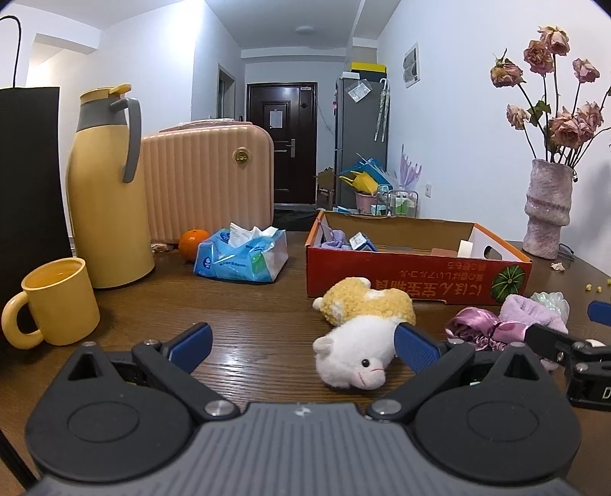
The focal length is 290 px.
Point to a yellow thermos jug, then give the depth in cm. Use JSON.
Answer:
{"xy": [109, 190], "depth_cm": 33.1}

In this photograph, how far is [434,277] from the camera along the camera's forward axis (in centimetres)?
33.7

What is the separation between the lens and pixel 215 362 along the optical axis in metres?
0.25

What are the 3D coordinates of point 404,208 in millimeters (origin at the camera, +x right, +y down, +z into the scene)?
(716, -332, 1934)

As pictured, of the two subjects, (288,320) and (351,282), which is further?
(288,320)

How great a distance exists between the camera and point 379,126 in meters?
2.79

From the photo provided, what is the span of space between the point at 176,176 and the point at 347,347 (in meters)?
0.45

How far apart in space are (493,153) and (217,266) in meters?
1.27

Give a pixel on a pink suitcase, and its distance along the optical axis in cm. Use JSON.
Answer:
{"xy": [208, 187], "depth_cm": 50.0}

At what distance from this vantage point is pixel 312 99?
13.853ft

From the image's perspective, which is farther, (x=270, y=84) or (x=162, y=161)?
(x=270, y=84)

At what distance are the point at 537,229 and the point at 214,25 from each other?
3.62 m

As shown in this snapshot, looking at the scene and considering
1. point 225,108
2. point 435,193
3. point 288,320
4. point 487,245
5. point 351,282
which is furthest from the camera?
point 225,108

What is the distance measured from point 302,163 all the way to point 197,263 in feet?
14.71

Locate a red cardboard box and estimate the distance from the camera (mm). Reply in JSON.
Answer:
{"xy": [416, 276], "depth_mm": 340}

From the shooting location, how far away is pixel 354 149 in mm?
2890

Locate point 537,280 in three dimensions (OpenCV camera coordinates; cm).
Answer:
(45.4, 5.0, 41.8)

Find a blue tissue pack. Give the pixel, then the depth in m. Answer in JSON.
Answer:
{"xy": [243, 253], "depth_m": 0.410}

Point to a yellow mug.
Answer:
(57, 301)

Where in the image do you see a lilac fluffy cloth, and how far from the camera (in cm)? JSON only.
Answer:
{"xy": [531, 311], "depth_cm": 24.7}

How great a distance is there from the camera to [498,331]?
213 millimetres

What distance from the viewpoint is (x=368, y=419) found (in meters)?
0.06

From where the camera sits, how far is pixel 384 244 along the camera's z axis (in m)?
0.56
